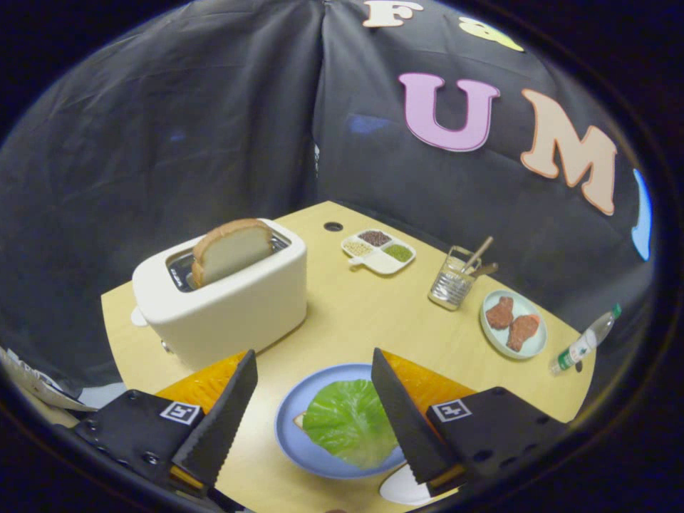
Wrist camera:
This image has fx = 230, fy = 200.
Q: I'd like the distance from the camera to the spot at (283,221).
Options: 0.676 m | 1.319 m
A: 0.676 m
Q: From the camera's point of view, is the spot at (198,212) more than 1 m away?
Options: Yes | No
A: No
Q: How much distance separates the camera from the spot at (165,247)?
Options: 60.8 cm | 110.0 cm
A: 60.8 cm
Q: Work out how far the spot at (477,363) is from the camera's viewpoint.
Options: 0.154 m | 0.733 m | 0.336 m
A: 0.336 m
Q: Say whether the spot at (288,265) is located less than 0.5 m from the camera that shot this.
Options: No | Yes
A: Yes
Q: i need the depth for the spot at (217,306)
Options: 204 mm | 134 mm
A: 204 mm
